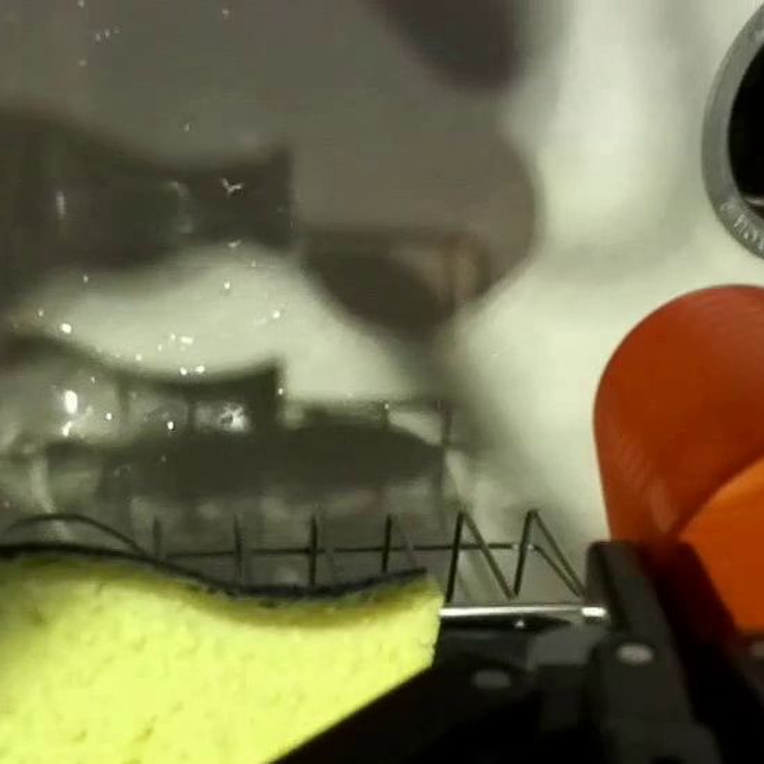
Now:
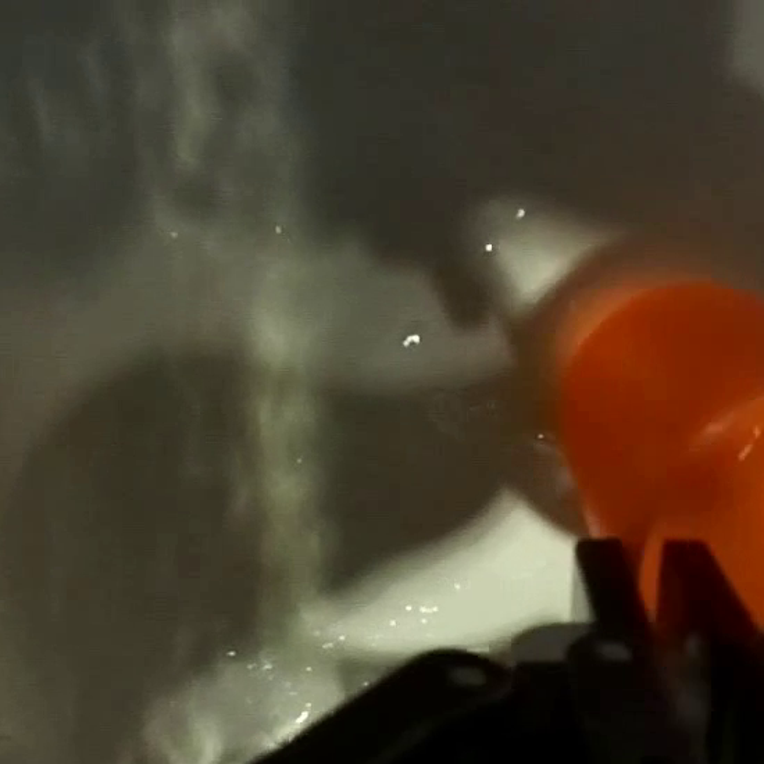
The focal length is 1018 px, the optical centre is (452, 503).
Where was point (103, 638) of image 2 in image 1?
out of view
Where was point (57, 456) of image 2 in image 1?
out of view
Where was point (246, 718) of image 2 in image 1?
[41, 413]
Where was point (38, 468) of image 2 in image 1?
out of view
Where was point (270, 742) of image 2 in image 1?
[59, 433]
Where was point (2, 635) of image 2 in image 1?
out of view
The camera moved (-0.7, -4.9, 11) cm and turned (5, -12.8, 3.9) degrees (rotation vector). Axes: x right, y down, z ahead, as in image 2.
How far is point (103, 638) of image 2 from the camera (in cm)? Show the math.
Match in image 1: out of view, so can't triangulate
Estimated depth ≈ 25.2 cm
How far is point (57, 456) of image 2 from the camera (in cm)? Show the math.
Match in image 1: out of view, so can't triangulate
Estimated depth ≈ 23.7 cm
